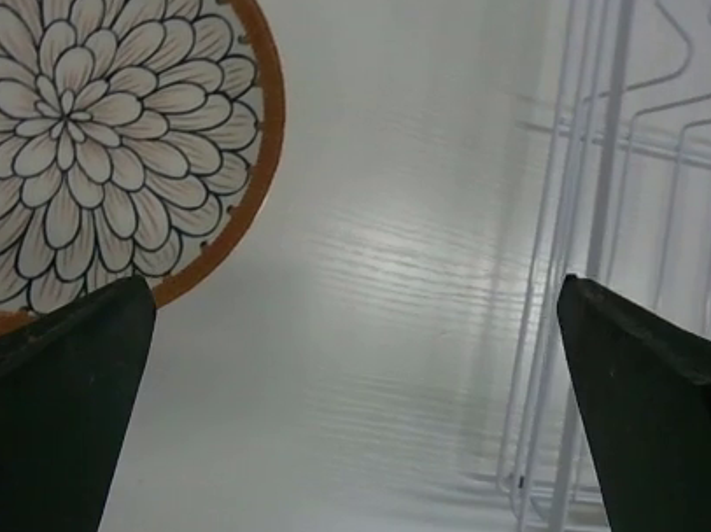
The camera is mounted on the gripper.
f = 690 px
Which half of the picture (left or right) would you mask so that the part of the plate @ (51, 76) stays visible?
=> Right
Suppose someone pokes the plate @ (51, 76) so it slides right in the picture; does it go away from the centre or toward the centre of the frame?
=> Toward the centre
